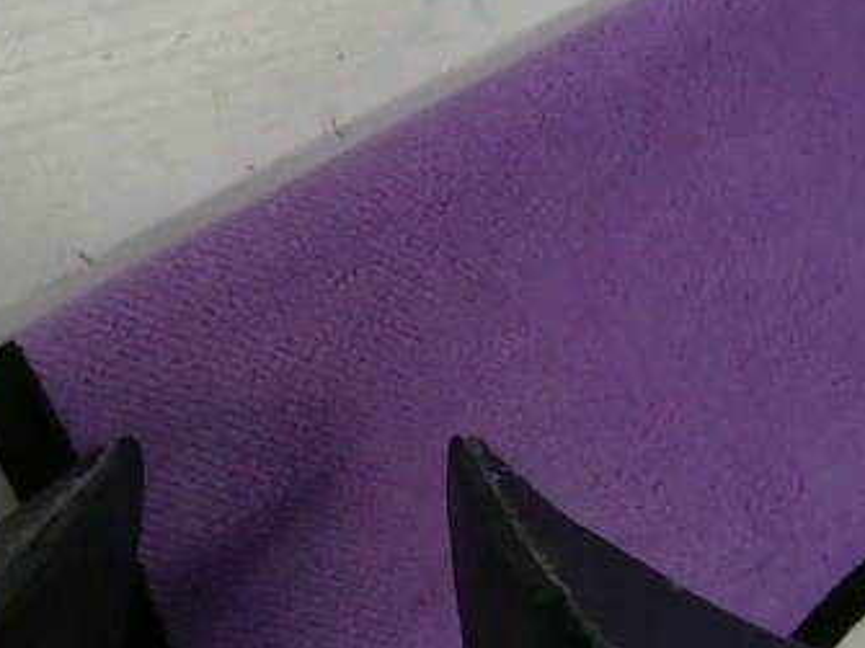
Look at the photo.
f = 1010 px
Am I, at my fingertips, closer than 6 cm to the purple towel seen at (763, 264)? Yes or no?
no
